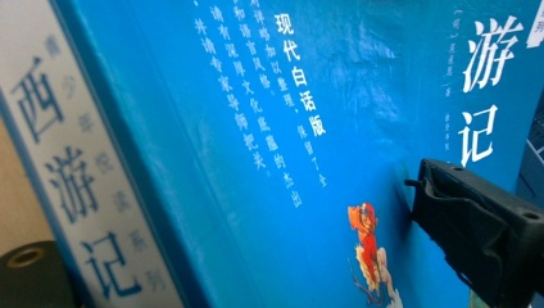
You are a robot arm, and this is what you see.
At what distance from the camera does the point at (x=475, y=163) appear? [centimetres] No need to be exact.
approximately 13 cm
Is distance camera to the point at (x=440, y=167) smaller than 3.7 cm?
no
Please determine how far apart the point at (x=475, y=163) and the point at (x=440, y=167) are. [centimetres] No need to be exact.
approximately 6 cm
